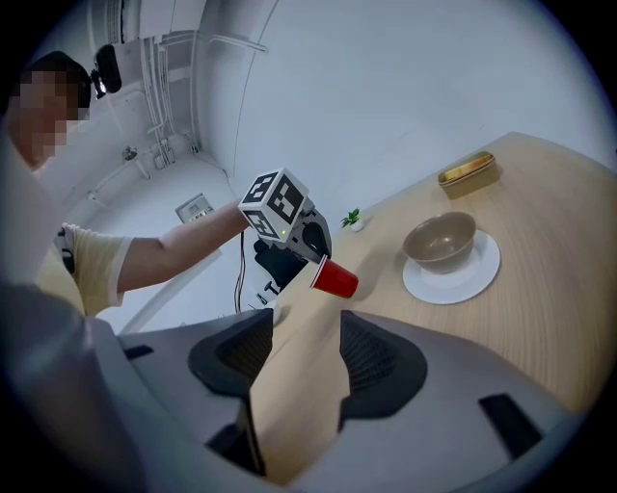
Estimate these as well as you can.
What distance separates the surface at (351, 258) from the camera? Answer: 46.0 centimetres
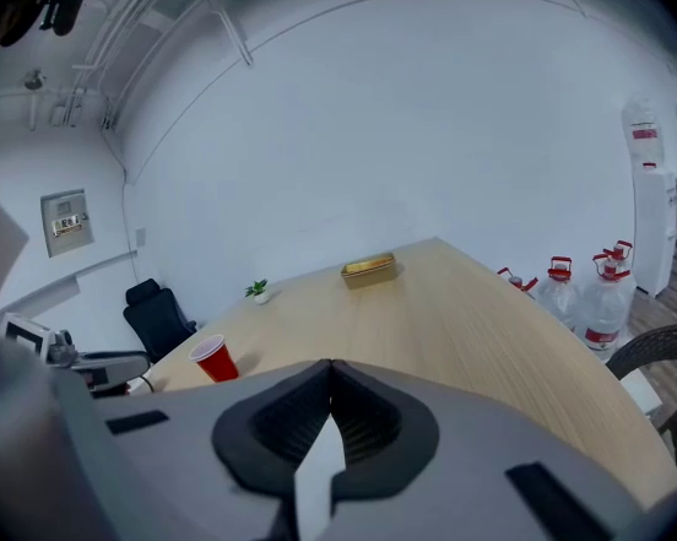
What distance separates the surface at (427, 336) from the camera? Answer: 25.7 centimetres
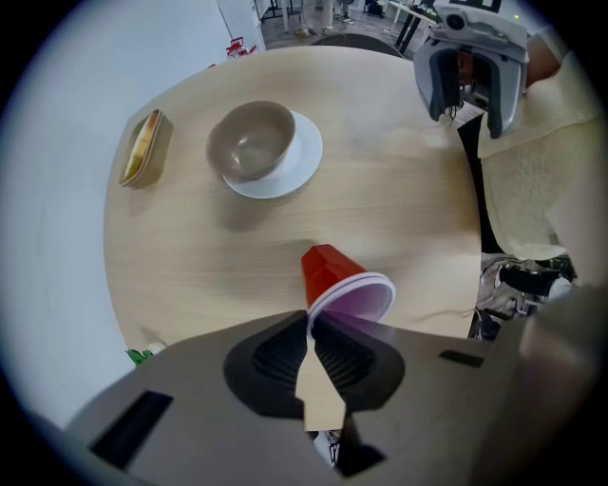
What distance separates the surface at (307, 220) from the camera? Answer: 19.6 centimetres
